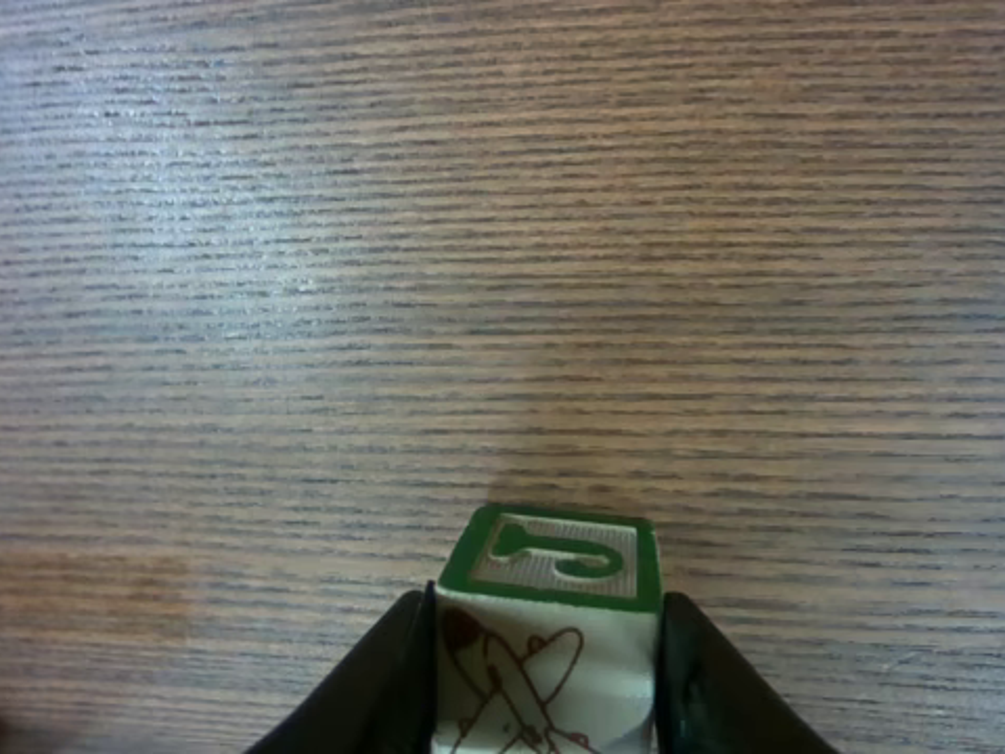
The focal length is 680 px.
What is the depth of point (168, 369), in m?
0.120
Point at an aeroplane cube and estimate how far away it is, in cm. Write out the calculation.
Position in the image: (551, 574)
Opposite edges: (438, 628), (655, 631)
Apparent size = sqrt((655 - 438)^2 + (631 - 628)^2) = 217 px
Actual size: about 2.8 cm
Depth = focal length * actual size / apparent size = 680 * 2.8 / 217 = 8.8 cm
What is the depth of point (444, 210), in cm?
10.9
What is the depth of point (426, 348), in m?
0.113
